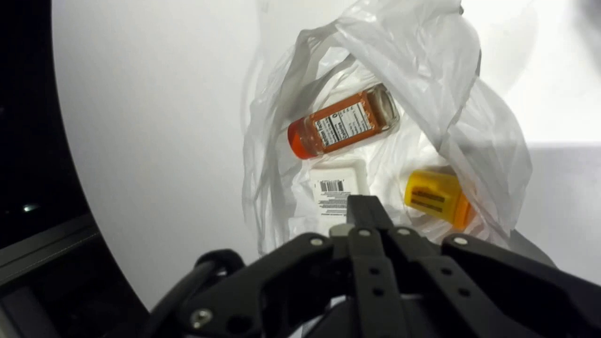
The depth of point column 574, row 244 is 311 millimeters.
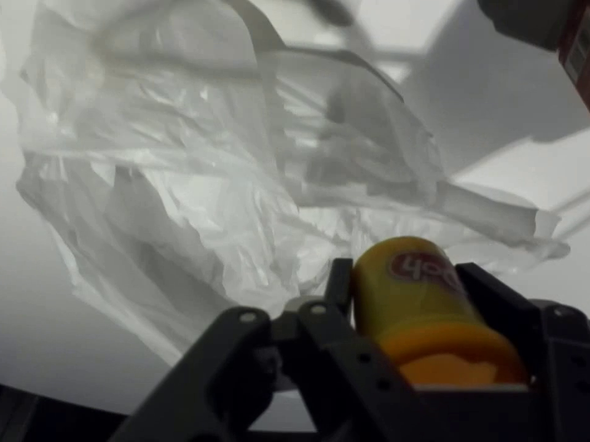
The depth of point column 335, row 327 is 115 millimeters.
